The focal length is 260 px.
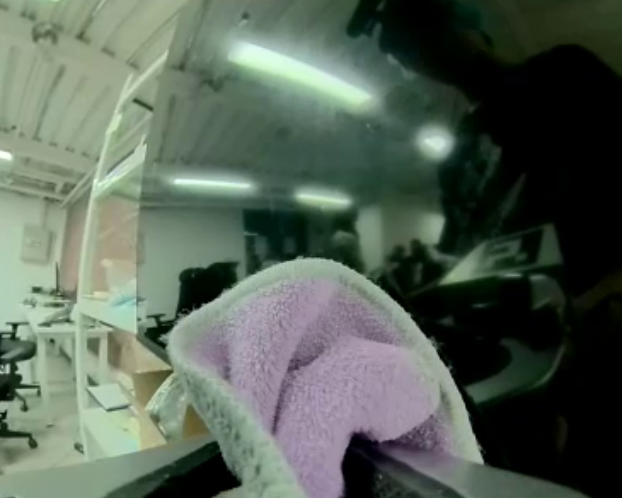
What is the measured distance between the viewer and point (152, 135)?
37.9 centimetres

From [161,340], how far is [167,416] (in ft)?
0.744

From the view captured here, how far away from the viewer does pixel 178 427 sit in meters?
0.366

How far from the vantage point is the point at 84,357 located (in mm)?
727

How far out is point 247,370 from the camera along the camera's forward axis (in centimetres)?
7.3

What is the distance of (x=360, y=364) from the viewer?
0.258ft

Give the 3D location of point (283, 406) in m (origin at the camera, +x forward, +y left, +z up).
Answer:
(0.073, 0.008, -0.050)

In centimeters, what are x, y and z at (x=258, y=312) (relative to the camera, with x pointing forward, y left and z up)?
(8.0, 1.7, -2.0)

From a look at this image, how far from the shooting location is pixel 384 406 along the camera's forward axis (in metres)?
0.073

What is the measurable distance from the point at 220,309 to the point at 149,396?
693 millimetres

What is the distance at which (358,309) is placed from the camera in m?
0.090

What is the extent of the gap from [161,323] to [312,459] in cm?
28.7

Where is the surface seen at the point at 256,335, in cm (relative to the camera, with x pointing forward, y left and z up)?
(7.7, 1.7, -2.7)

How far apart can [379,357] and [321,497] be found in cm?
5.2

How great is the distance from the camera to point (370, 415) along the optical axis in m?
0.072

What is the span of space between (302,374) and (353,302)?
0.101ft

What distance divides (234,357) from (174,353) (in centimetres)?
2.1

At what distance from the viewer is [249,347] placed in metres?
0.076
